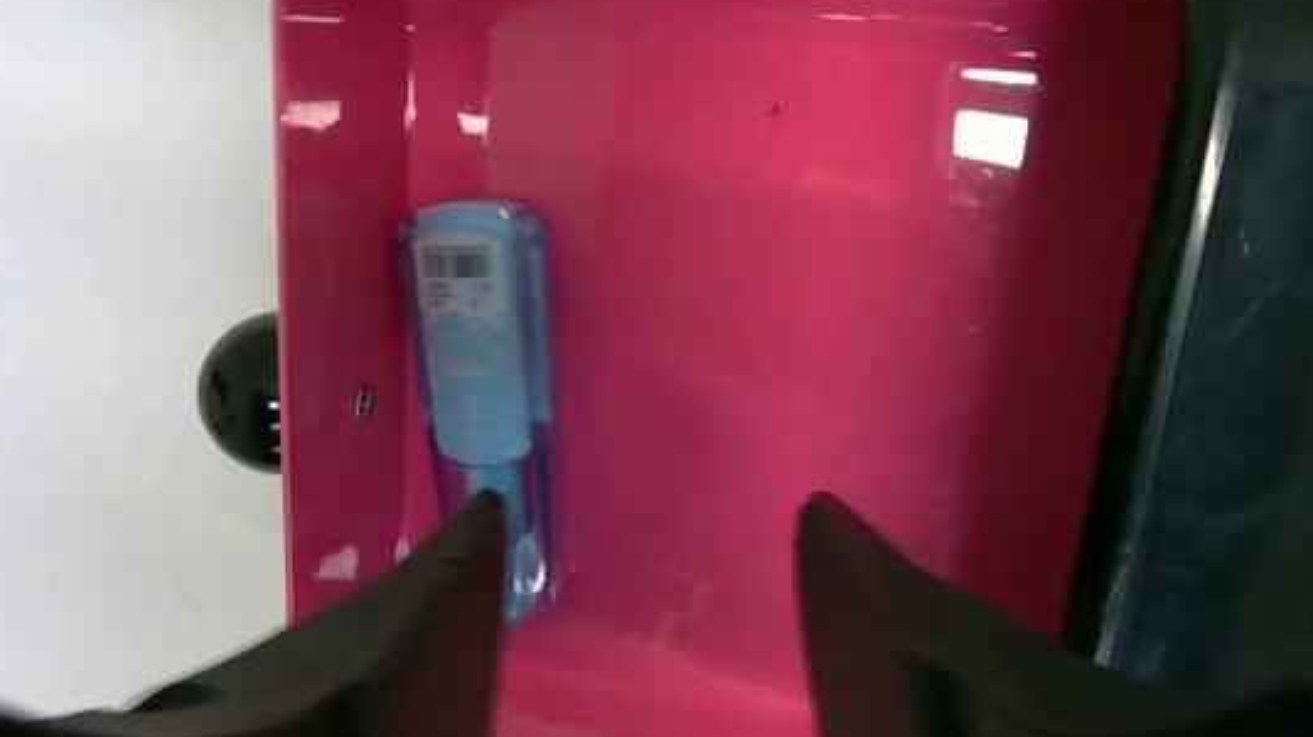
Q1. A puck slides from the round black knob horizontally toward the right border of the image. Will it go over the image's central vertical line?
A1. yes

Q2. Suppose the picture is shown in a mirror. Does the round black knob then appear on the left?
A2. no

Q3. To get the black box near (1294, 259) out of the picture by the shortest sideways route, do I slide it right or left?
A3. right

